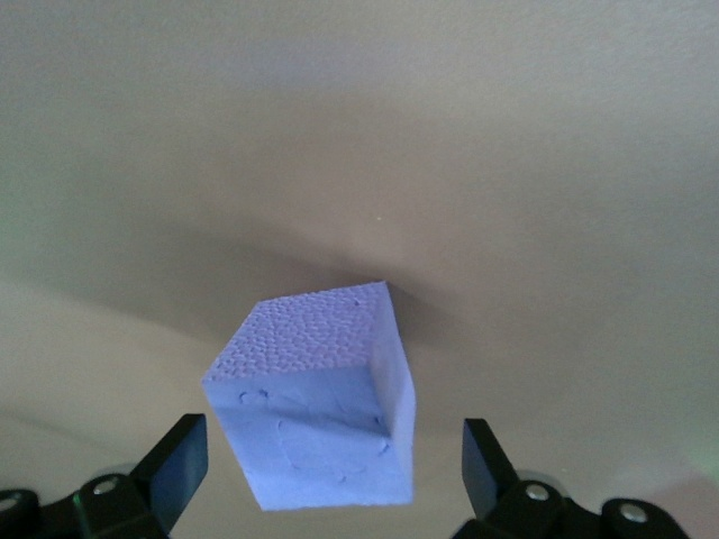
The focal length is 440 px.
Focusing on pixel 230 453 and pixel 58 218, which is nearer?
pixel 58 218

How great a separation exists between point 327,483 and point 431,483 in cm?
13.2

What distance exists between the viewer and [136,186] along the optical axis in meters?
0.17

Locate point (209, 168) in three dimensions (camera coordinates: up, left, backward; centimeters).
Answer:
(4.0, 5.8, -16.4)

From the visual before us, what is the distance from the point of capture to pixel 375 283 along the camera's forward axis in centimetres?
18.2

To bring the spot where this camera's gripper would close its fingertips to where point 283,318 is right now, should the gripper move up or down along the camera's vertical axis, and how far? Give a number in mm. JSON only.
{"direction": "up", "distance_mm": 45}

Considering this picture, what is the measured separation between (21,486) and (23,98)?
31.6 centimetres

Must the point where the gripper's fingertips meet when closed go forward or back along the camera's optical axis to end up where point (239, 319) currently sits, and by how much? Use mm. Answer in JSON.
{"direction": "forward", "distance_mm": 41}

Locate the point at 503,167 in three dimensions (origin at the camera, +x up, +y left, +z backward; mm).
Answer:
(37, -48, -149)

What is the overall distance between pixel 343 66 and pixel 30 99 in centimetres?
11.6

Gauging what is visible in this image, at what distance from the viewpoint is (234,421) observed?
0.15 metres

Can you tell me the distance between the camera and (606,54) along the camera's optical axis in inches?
4.99

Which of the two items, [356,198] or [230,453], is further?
[230,453]

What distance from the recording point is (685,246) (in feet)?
0.52

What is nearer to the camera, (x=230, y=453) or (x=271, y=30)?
(x=271, y=30)

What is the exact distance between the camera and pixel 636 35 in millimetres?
123

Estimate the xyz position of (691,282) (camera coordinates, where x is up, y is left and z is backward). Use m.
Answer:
(-0.003, -0.126, -0.165)

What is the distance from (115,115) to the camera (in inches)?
6.17

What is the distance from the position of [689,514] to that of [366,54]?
0.30 meters

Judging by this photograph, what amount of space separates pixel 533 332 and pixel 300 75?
13.8 cm

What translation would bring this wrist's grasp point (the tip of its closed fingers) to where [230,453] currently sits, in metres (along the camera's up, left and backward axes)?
(-0.049, 0.072, -0.106)

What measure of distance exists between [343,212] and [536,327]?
96 mm

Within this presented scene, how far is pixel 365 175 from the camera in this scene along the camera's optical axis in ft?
0.52

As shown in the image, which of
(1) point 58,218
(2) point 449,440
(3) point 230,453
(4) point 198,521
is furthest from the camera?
(4) point 198,521

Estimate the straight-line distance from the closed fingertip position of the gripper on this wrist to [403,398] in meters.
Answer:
0.03

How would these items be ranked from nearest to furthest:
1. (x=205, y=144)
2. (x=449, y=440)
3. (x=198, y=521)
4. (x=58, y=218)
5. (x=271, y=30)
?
(x=271, y=30) < (x=205, y=144) < (x=58, y=218) < (x=449, y=440) < (x=198, y=521)

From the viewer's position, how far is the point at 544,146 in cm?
14.4
